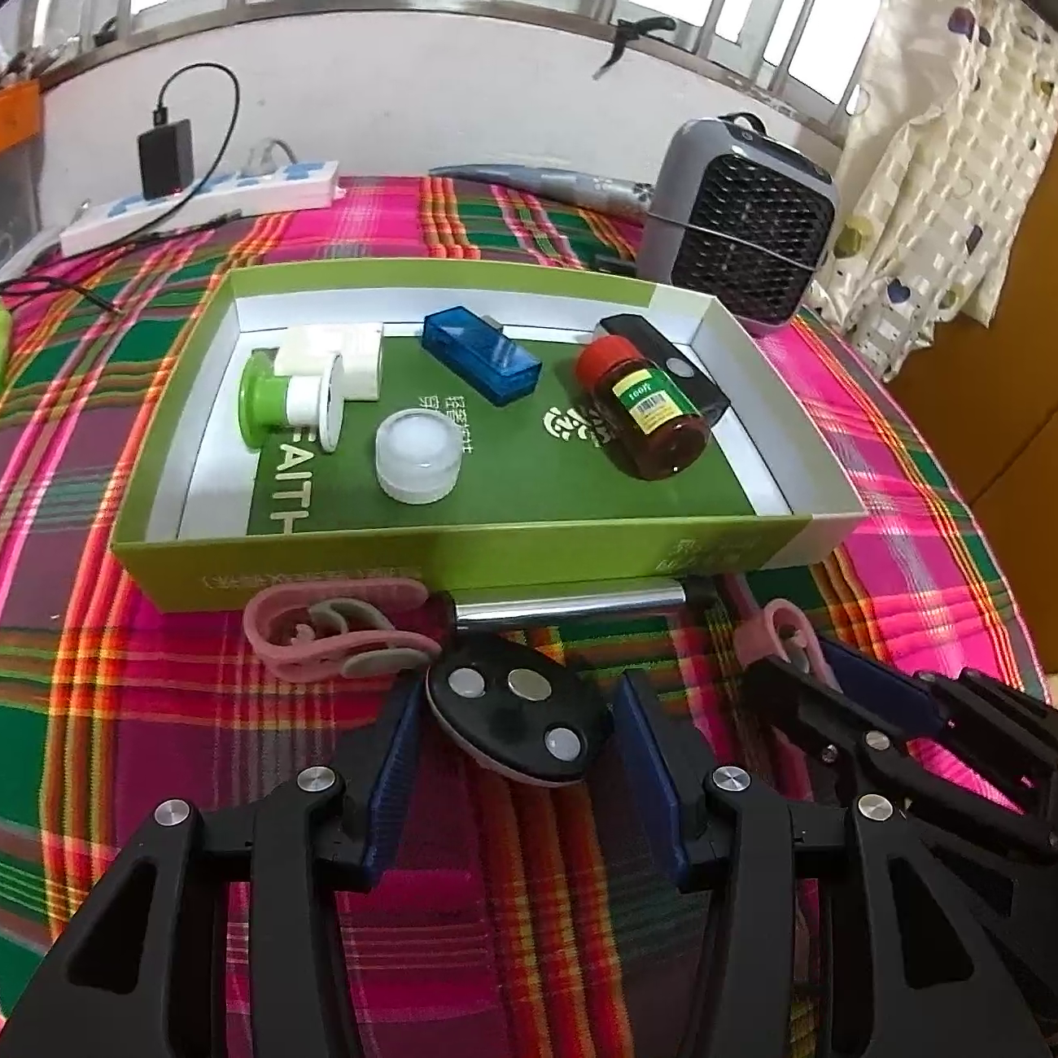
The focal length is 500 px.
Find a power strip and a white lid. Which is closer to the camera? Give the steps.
Power strip: at (201, 203), depth: about 25.8 cm
White lid: at (417, 456), depth: about 14.5 cm
Comparison: 14.5 < 25.8
Closer: white lid
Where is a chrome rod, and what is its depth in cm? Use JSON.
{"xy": [567, 606], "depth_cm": 14.1}
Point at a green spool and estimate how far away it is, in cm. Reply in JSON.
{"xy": [274, 403], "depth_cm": 14.0}
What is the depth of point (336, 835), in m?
0.067
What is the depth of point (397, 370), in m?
0.191
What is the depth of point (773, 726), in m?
0.125
